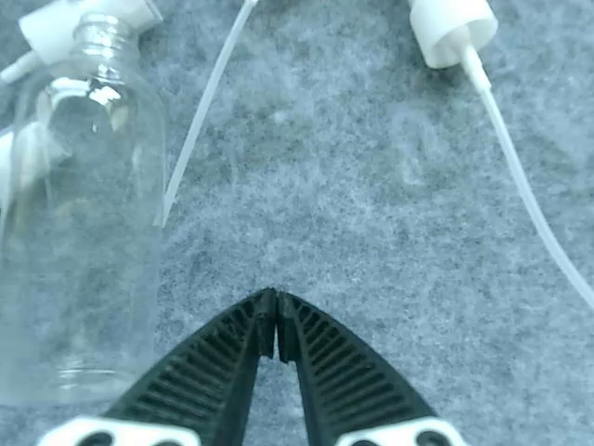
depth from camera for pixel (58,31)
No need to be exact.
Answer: 13 centimeters
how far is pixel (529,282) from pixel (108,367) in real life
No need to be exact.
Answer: 13 centimeters
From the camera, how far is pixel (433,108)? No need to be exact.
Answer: 14 centimeters
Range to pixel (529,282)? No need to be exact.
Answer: 13 centimeters
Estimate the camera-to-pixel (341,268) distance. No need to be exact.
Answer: 13 centimeters
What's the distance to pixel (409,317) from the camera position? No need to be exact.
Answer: 13 centimeters
